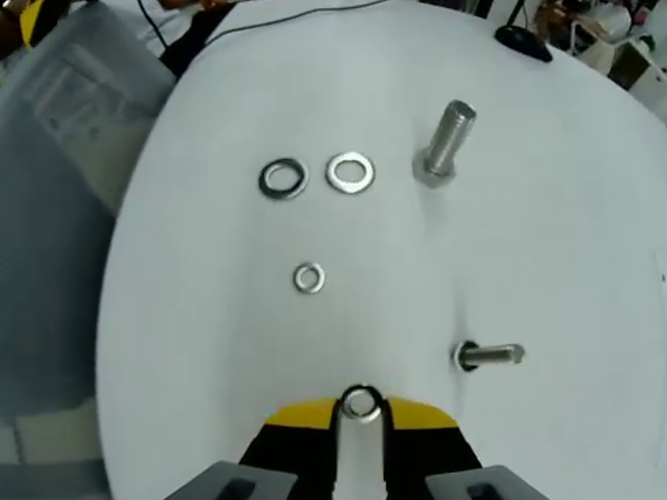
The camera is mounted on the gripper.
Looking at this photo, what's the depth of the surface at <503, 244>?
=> I'd estimate 18.5 cm.
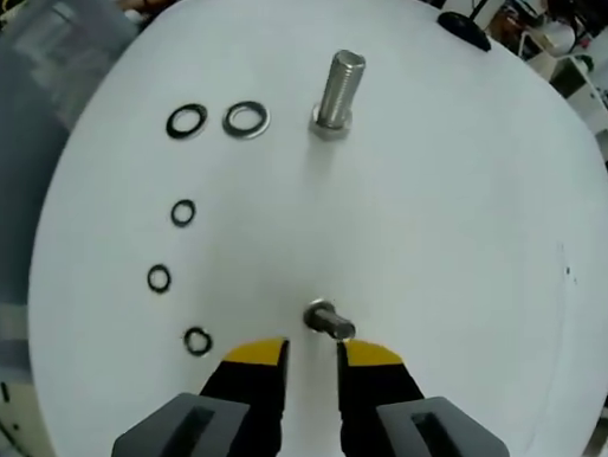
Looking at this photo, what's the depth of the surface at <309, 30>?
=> I'd estimate 20.9 cm.
